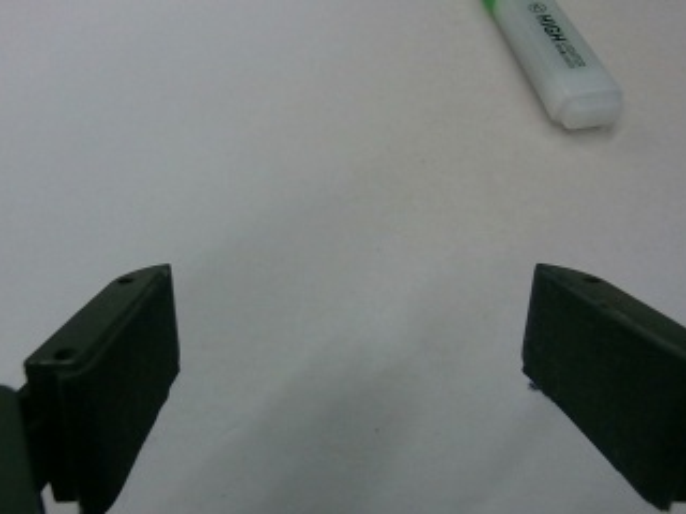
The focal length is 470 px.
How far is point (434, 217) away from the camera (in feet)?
0.567

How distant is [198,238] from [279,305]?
4.2cm

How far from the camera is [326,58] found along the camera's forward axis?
0.737 feet

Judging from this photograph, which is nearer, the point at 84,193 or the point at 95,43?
the point at 84,193

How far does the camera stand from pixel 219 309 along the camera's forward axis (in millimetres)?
154

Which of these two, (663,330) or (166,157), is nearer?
(663,330)

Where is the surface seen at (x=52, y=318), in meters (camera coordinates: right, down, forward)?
(-0.100, 0.021, 0.153)

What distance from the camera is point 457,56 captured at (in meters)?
0.223

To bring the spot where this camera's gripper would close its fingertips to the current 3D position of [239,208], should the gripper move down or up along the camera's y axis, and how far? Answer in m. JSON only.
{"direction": "up", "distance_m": 0.026}

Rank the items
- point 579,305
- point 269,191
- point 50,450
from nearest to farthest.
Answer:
point 50,450
point 579,305
point 269,191

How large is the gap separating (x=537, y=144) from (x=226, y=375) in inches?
5.86

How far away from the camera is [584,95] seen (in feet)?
0.605

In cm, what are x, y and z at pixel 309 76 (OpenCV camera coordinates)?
(-1.6, -8.5, 21.8)

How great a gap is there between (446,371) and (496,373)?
0.57 inches

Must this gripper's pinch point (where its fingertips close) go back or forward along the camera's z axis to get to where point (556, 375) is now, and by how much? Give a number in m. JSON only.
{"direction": "back", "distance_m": 0.021}

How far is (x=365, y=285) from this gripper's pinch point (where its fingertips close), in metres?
0.045

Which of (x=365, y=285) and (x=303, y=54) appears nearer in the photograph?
(x=365, y=285)

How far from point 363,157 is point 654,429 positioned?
0.141 metres

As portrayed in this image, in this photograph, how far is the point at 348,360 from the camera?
0.144 metres

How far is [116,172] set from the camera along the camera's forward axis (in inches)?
7.40

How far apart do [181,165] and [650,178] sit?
0.183 m

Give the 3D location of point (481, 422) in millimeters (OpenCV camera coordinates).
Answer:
(39, 47, 134)

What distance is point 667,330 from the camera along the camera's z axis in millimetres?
73

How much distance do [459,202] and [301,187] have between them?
0.198 ft

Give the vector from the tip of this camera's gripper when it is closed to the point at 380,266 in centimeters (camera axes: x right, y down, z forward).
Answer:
(1.0, -0.4, 4.8)

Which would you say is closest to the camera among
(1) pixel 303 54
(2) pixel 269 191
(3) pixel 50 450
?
(3) pixel 50 450

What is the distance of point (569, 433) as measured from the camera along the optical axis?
0.132 metres
